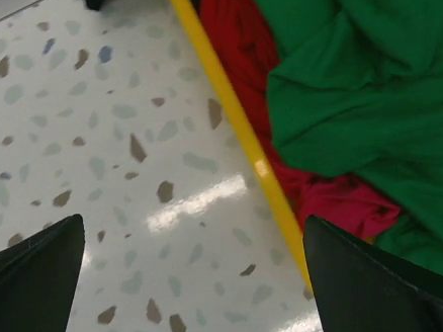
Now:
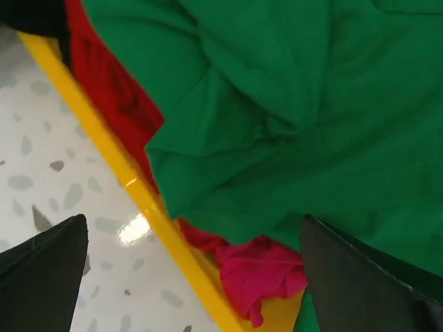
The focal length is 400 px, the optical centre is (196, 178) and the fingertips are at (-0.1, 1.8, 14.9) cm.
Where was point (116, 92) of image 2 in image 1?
[238, 33]
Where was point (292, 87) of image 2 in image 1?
[415, 33]
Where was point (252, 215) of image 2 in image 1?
[347, 151]
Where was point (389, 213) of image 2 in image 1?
out of view
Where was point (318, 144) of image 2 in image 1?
[421, 93]
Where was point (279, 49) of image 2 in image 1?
out of view
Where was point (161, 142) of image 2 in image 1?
[284, 70]
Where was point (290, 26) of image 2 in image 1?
out of view
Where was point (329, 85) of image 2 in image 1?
out of view
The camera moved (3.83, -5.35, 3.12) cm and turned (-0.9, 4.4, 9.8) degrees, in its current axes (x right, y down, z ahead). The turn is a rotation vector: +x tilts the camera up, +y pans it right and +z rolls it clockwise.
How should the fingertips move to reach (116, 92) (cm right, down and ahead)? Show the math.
In image 1: (238, 33)
Lens distortion: small
Without the rotation = (238, 33) rotated by (0.9, -4.4, -9.8) degrees = (182, 24)
Parallax in y = 24 − 92 = -68 px
Pixels from centre = 24 − 178 = -154 px
Depth = (focal length × move down − pixels from centre × move ahead) ÷ parallax = (400 × (-5.35) − (-154) × 3.12) ÷ (-68) = (-2140 − (-480.48)) ÷ (-68) = -1659.52 ÷ (-68) = 24.4 cm
Right of the camera = (x − centre x) × depth ÷ focal length = (116 − 196) × 24.4 ÷ 400 = -4.9 cm
Down from the camera = (y − centre y) × depth ÷ focal length = (92 − 178) × 24.4 ÷ 400 = -5.2 cm
Offset = (right, down, depth) − fingertips = (-4.9, -5.2, 24.4) − (-0.1, 1.8, 14.9) = (-4.8, -7.0, 9.5) cm
Between the fingers? no
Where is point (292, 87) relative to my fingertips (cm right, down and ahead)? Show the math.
In image 1: (415, 33)
Lens distortion: small
Without the rotation = (415, 33) rotated by (0.9, -4.4, -9.8) degrees = (351, -1)
Parallax in y = -1 − 87 = -88 px
Pixels from centre = -1 − 178 = -179 px
Depth = (focal length × move down − pixels from centre × move ahead) ÷ parallax = (400 × (-5.35) − (-179) × 3.12) ÷ (-88) = (-2140 − (-558.48)) ÷ (-88) = -1581.52 ÷ (-88) = 18.0 cm
Right of the camera = (x − centre x) × depth ÷ focal length = (292 − 196) × 18.0 ÷ 400 = 4.3 cm
Down from the camera = (y − centre y) × depth ÷ focal length = (87 − 178) × 18.0 ÷ 400 = -4.1 cm
Offset = (right, down, depth) − fingertips = (4.3, -4.1, 18.0) − (-0.1, 1.8, 14.9) = (4.4, -5.9, 3.1) cm
Between the fingers? no
